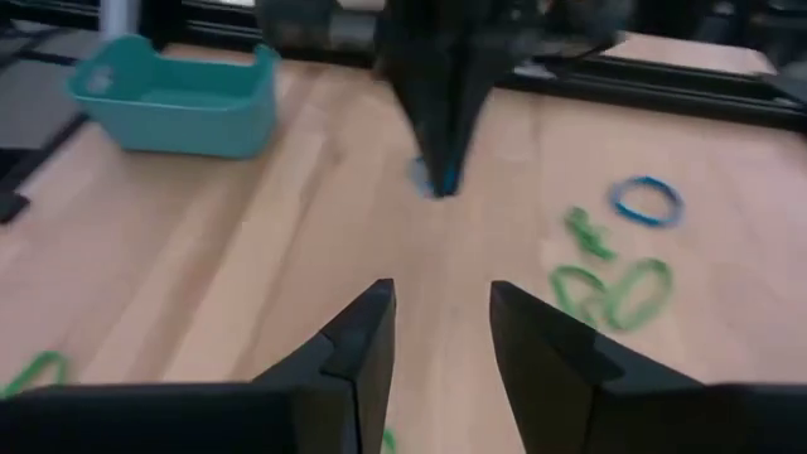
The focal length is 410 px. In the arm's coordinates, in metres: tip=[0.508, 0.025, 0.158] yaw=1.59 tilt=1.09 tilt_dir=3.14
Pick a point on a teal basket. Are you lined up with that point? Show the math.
Teal basket: pixel (217, 126)
Going straight down, the gripper lands at: (411, 451)
Gap right in the image ≈ -0.156 m
Gap up in the image ≈ 0.216 m
Image right, in the arm's axes = (cos(yaw), sin(yaw)) = (cos(1.59), sin(1.59)) = (-0.019, 1.000)
Image up, in the arm's axes = (-sin(yaw), cos(yaw)) = (-1.000, -0.019)
Move = gap right * image right + gap up * image up = -0.156 * (-0.019, 1.000) + 0.216 * (-1.000, -0.019) = (-0.213, -0.160) m
Target = tip + move = (0.508, 0.025) + (-0.213, -0.160) = (0.295, -0.135) m
Distance to move = sqrt((-0.213)^2 + (-0.160)^2) = 0.266 m
Lined up (within 0.02 m)? 0.266 >= 0.02, so no
